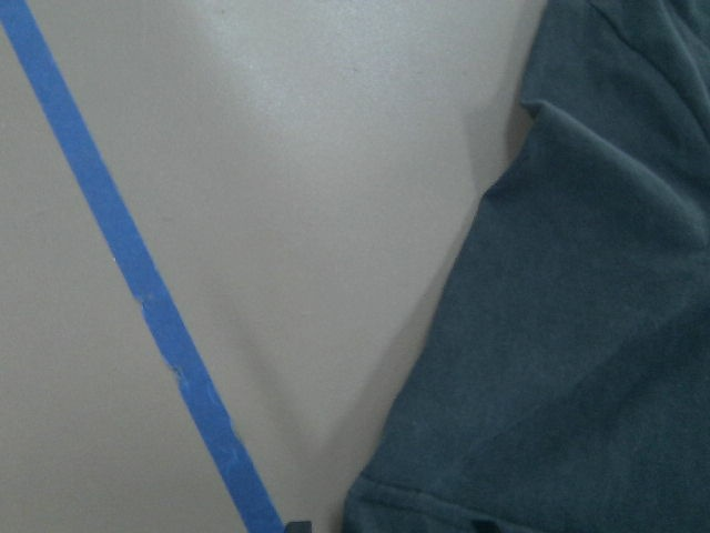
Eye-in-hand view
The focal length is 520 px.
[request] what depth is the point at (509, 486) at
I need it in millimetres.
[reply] 174 millimetres
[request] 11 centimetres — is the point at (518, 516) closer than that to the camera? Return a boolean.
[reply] false
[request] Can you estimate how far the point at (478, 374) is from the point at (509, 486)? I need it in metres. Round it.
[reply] 0.04 metres
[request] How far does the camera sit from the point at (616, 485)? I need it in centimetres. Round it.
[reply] 18 centimetres
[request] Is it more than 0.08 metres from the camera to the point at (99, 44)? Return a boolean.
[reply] true
